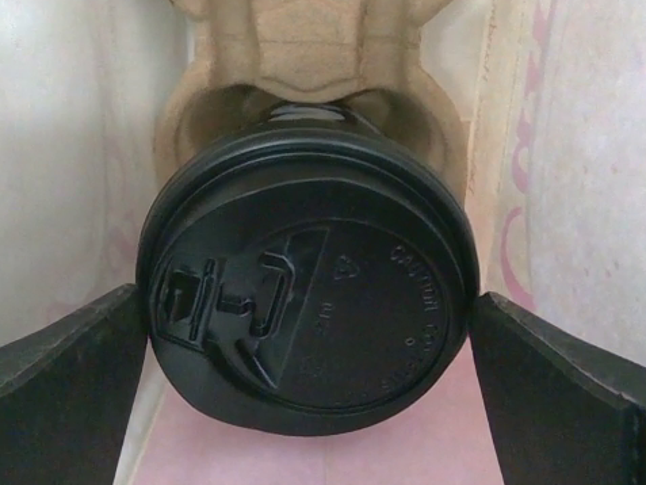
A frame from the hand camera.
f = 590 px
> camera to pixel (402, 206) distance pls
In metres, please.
It's roughly 0.134 metres from the lens.
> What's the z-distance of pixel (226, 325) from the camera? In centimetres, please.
14.2 centimetres from the camera.
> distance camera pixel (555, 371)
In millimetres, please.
It's roughly 95 millimetres from the lens.
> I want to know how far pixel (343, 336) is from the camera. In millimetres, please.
It's 146 millimetres away.
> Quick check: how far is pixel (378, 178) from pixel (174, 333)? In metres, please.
Estimated: 0.061 metres.
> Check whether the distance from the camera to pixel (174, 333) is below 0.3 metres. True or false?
True
